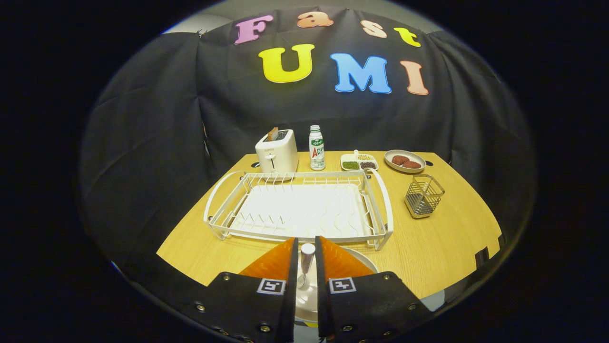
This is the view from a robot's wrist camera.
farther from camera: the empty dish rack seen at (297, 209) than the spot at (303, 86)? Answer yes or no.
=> No
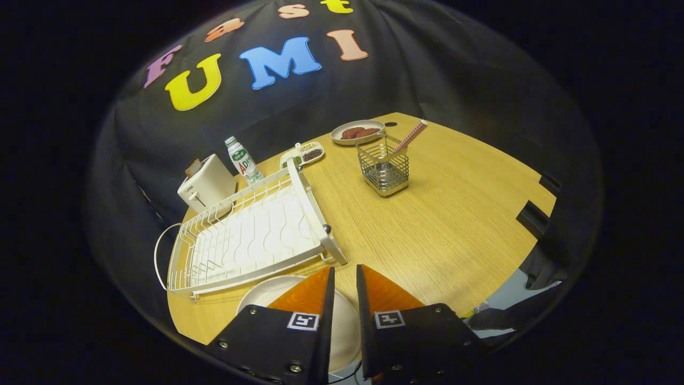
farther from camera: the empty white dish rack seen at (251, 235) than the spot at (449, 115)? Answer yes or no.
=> No
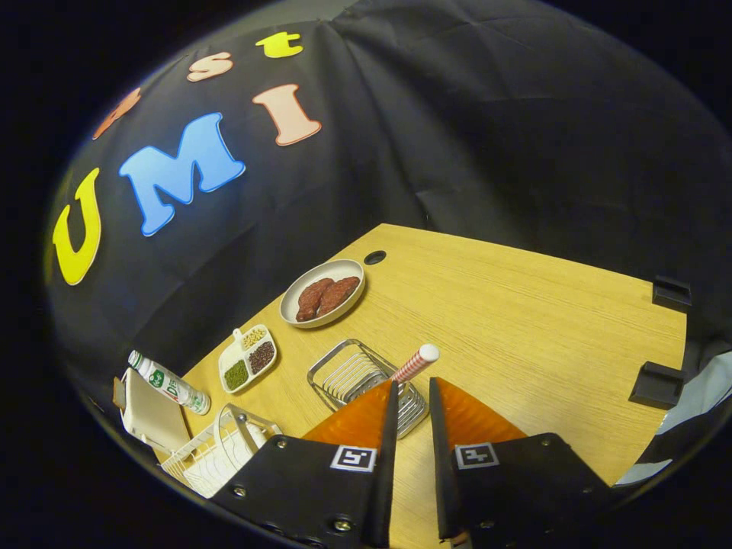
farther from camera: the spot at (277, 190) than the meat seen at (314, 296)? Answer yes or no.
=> Yes
